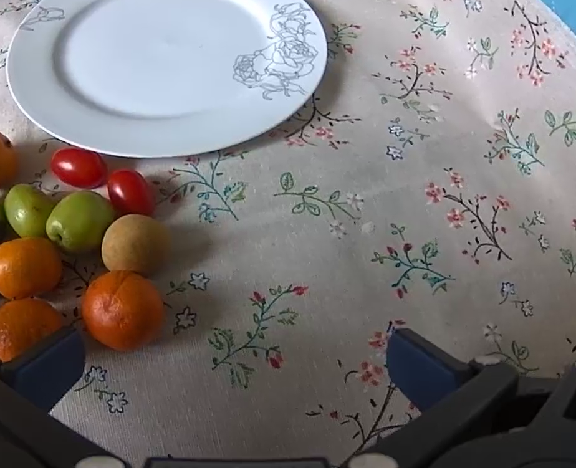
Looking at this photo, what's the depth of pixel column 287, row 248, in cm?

roughly 21.8 centimetres

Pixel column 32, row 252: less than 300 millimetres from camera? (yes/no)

yes

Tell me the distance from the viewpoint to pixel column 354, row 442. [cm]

roughly 17.6 centimetres

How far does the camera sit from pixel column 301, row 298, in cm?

roughly 20.6 centimetres

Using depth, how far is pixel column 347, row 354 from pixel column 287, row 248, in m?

roughly 0.057 metres

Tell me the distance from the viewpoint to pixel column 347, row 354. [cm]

roughly 19.4 centimetres

